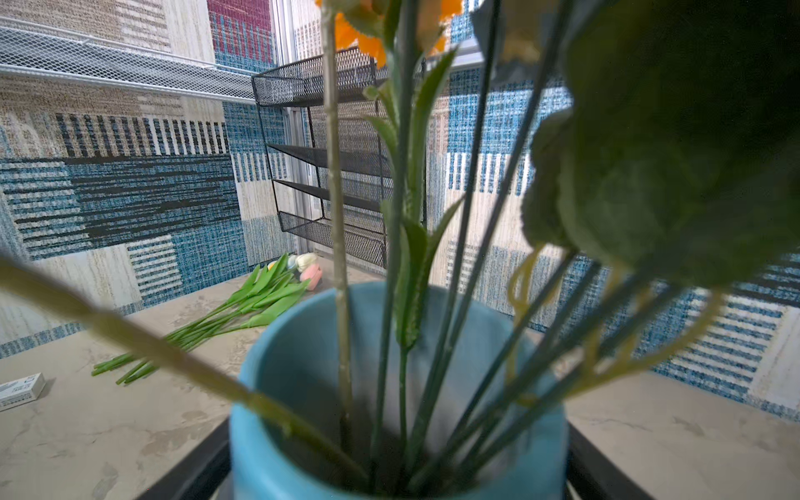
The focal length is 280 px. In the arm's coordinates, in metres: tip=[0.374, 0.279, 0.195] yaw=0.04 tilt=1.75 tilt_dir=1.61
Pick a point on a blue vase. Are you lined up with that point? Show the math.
Blue vase: pixel (531, 466)
Where the gripper would land if it went straight down: (392, 407)
Gap right in the image ~ 0.028 m
Gap up in the image ~ -0.034 m
Image right, in the arm's axes = (cos(yaw), sin(yaw)) = (cos(0.04), sin(0.04)) = (0.999, 0.040)
Image up, in the arm's axes = (-sin(yaw), cos(yaw)) = (-0.040, 0.999)
Move = gap right * image right + gap up * image up = 0.028 * (0.999, 0.040) + (-0.034) * (-0.040, 0.999) = (0.029, -0.033) m
New position = tip + move = (0.374, 0.279) + (0.029, -0.033) = (0.403, 0.246) m
Distance to move = sqrt(0.029**2 + (-0.033)**2) = 0.044 m
Lined up (within 0.02 m)? 0.044 >= 0.02, so no
